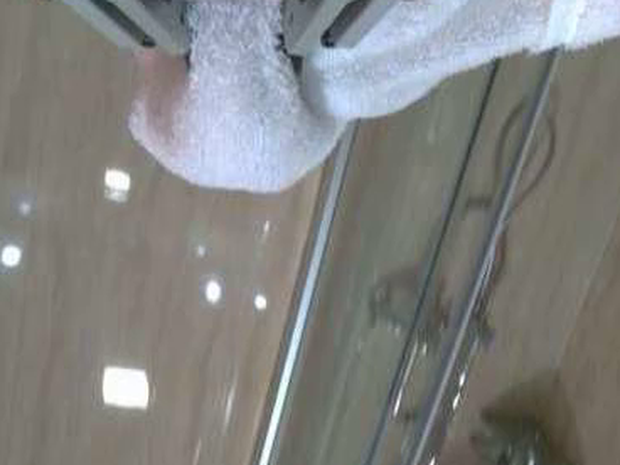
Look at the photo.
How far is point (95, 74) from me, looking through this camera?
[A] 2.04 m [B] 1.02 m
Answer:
[B] 1.02 m
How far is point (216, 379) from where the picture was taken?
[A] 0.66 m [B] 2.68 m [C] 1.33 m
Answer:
[C] 1.33 m
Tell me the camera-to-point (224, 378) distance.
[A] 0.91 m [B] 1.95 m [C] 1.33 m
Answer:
[C] 1.33 m
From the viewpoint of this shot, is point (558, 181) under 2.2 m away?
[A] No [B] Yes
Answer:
[B] Yes
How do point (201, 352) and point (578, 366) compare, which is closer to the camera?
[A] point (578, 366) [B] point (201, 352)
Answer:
[B] point (201, 352)
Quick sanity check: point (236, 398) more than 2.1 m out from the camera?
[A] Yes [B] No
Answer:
[B] No
